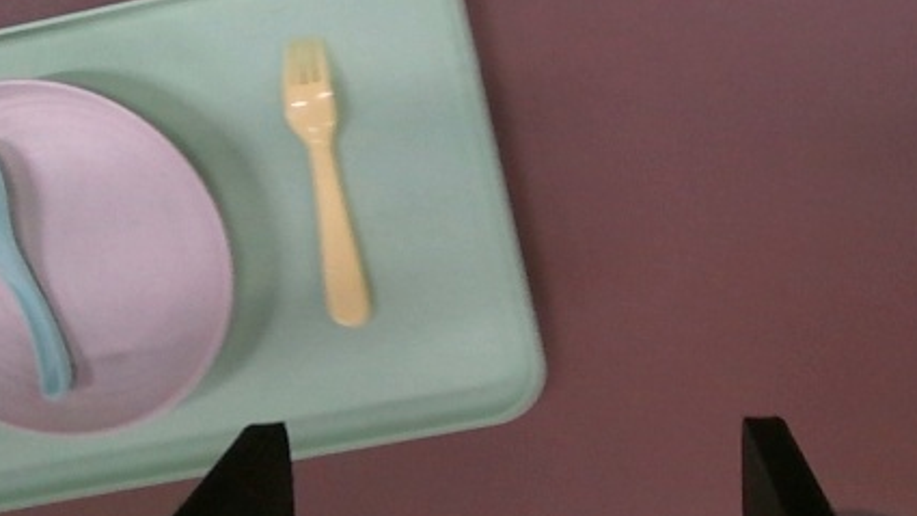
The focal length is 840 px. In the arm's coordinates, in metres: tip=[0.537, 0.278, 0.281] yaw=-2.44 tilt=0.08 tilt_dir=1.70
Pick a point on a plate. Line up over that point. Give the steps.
Plate: at (52, 255)
Going straight down, the gripper lands at: (571, 151)
Offset right in the picture ≈ -0.283 m
Offset up in the picture ≈ -0.054 m
Picture right, in the arm's axes = (cos(yaw), sin(yaw)) = (cos(-2.44), sin(-2.44)) = (-0.764, -0.645)
Picture up, in the arm's axes = (-sin(yaw), cos(yaw)) = (0.645, -0.764)
Move = offset right × picture right + offset up × picture up = -0.283 × (-0.764, -0.645) + (-0.054) × (0.645, -0.764) = (0.181, 0.224) m
Goal = tip + move = (0.537, 0.278) + (0.181, 0.224) = (0.718, 0.502) m
Distance to move = √(0.181² + 0.224²) = 0.288 m
Lined up already (within 0.02 m)? 0.288 ≥ 0.02, so no
